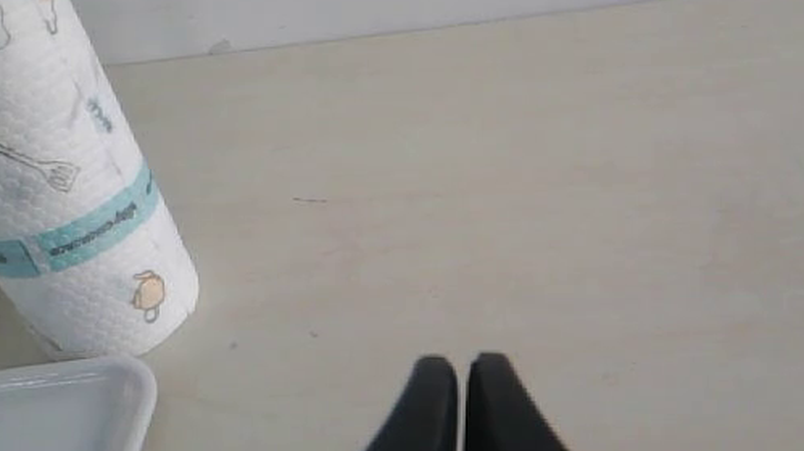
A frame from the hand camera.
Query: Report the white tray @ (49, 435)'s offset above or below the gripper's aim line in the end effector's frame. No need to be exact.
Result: 15 centimeters down.
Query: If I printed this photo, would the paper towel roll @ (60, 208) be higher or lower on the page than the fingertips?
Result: Higher.
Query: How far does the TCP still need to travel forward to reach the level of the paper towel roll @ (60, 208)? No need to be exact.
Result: 22 centimeters forward.
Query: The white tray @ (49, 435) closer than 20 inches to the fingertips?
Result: Yep.
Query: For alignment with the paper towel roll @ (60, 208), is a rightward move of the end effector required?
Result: Nope.
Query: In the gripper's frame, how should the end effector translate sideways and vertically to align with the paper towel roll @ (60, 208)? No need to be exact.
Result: 17 centimeters left / 5 centimeters down.
